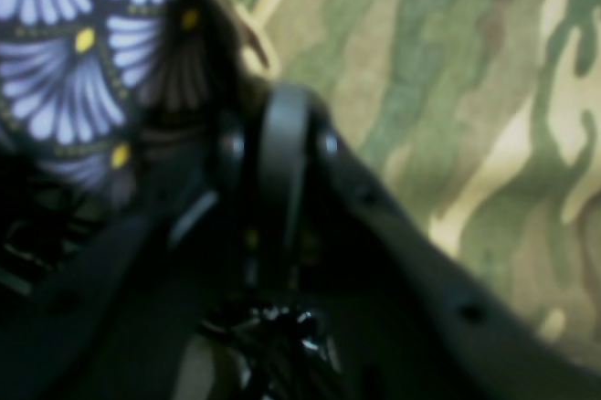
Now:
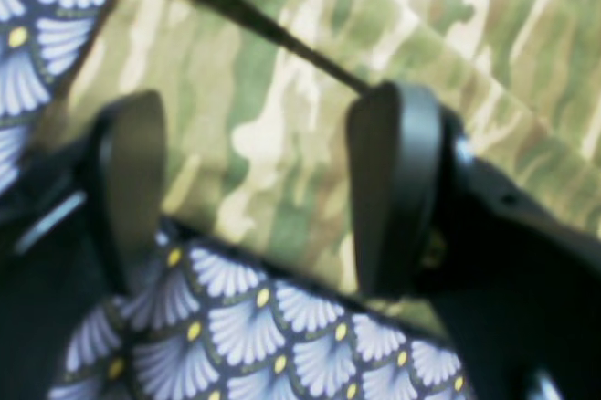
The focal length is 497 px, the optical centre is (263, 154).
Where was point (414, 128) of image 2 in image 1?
moved
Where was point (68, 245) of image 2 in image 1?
on the gripper
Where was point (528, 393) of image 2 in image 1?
on the gripper
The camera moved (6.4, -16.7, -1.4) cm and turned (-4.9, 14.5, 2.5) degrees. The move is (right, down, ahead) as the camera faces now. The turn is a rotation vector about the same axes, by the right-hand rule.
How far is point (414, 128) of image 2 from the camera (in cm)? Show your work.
Same point in image 1: it moved, so can't triangulate
Depth ≈ 8.4 cm
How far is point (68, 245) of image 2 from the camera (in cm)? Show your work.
Same point in image 1: it moves with the camera, so can't triangulate
Depth ≈ 8.2 cm
